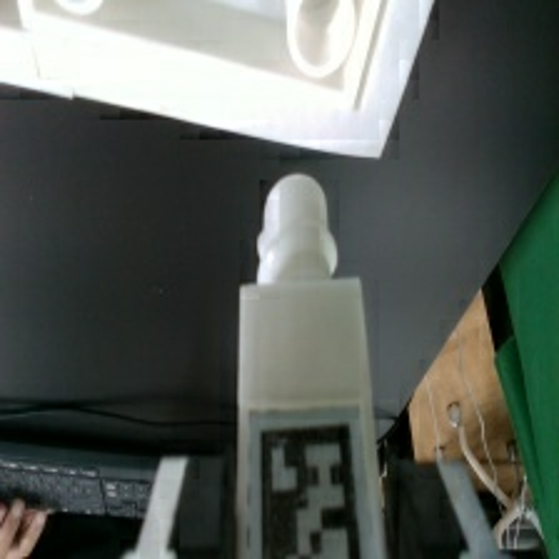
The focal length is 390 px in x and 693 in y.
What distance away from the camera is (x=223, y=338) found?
379mm

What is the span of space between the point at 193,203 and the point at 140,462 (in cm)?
30.2

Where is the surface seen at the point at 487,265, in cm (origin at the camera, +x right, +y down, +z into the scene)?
(17.3, -0.4, 33.5)

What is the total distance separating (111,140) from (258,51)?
0.112 m

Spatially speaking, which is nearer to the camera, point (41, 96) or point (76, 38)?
point (76, 38)

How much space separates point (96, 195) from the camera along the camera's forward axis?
0.281 metres

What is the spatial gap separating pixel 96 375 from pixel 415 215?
32.1 cm

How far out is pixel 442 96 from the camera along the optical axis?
24.9 centimetres

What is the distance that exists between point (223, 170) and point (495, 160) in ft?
0.624

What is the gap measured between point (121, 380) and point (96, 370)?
0.024 m

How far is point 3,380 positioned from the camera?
40.3cm

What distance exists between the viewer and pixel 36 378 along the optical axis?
404 millimetres

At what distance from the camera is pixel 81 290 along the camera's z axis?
33.4 centimetres

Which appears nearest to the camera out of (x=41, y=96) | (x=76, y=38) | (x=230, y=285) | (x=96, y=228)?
(x=76, y=38)

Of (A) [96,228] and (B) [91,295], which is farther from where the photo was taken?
(B) [91,295]

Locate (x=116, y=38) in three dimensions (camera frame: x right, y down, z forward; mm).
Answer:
(-82, -65, 193)

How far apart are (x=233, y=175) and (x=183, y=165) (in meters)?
0.034

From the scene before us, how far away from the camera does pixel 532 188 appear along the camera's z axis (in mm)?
292

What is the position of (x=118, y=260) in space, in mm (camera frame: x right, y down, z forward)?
(-132, -6, 317)

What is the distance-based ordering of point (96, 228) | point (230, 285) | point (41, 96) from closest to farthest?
point (41, 96), point (96, 228), point (230, 285)

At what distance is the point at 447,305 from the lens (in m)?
0.364

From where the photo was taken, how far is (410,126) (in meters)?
0.259

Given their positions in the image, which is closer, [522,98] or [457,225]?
[522,98]
